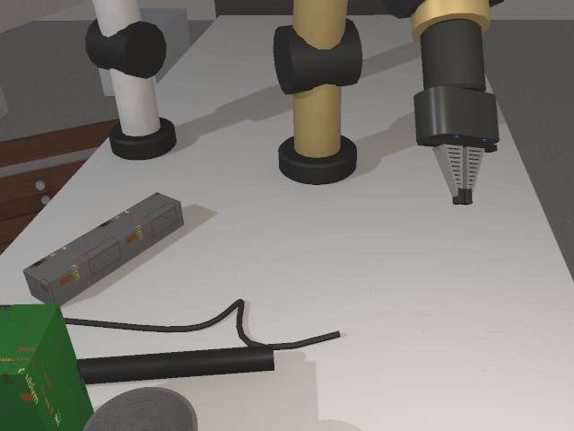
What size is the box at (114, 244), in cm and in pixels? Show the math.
Physical size: about 21.4 cm
Edges: (32, 293), (180, 206)
Size in the image = sqrt((180 - 32)^2 + (293 - 206)^2) = 172 px
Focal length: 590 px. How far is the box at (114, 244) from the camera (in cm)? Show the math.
Distance = focal length * physical size / size in the image = 590 * 21.4 / 172 = 73.4 cm
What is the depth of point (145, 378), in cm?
56.6
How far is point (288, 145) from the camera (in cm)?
92.7
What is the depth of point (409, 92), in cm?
119.6
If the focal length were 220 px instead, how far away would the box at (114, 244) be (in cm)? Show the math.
Distance = focal length * physical size / size in the image = 220 * 21.4 / 172 = 27.4 cm
